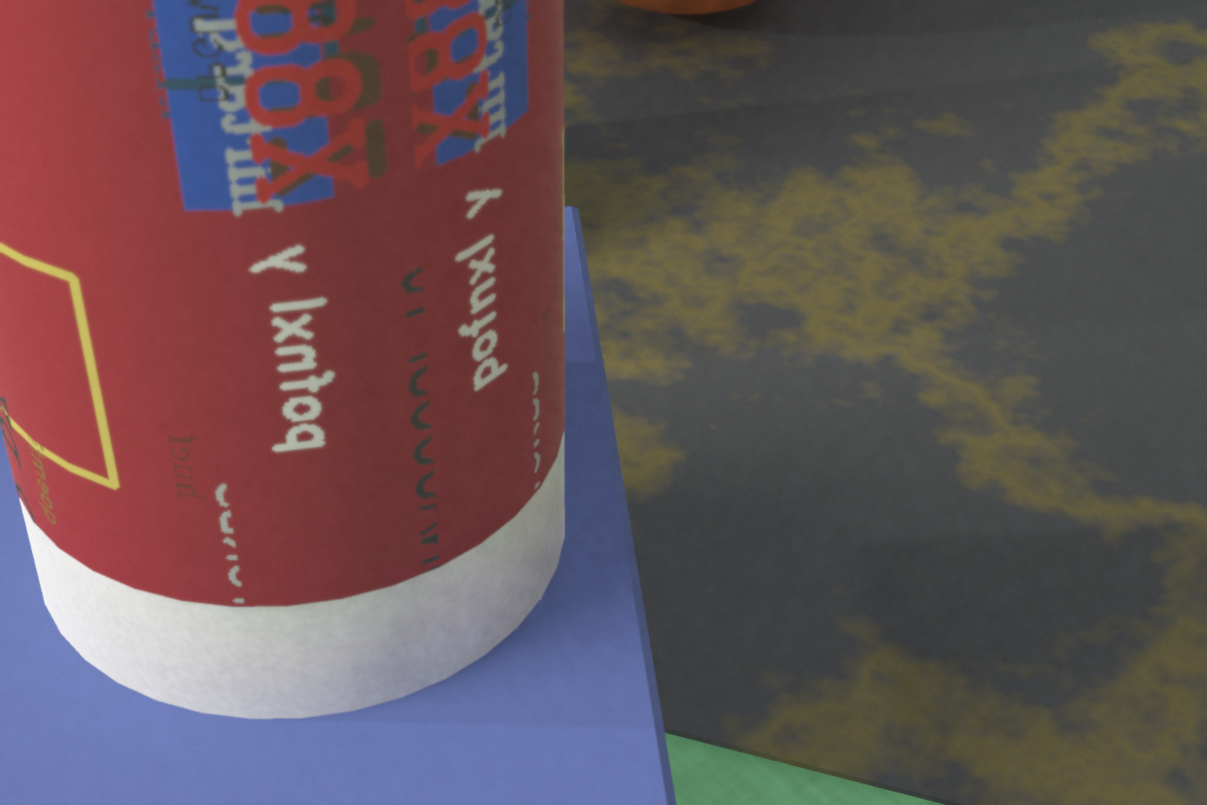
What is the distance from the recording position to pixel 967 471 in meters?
0.308

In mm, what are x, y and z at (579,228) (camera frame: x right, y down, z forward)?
(-3, -23, 249)

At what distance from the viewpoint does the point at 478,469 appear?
17.3 centimetres

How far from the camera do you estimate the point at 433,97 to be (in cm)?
14.7

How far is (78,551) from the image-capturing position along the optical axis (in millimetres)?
175

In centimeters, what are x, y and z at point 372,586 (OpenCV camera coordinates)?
(-2.1, 1.7, 17.3)

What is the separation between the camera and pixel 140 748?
0.178 meters

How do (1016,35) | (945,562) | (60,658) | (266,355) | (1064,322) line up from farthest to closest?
1. (1016,35)
2. (1064,322)
3. (945,562)
4. (60,658)
5. (266,355)

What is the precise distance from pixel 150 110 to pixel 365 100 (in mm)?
16

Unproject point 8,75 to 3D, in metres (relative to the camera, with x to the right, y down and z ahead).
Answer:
(-0.044, -0.024, 0.142)

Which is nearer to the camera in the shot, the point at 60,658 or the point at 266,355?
the point at 266,355

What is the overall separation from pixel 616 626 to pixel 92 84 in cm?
7.9

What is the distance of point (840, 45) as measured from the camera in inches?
16.64

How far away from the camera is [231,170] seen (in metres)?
0.143

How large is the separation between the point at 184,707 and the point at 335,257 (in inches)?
2.16

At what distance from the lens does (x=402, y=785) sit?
0.175 metres

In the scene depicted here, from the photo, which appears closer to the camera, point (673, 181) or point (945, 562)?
point (945, 562)

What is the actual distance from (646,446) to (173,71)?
0.596 feet

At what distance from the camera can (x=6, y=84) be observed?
14.2 centimetres

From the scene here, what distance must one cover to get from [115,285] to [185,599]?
0.034 metres

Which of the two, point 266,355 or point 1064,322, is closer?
point 266,355

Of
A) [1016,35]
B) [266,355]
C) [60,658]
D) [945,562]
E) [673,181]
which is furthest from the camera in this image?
[1016,35]

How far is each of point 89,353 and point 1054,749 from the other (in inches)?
6.20
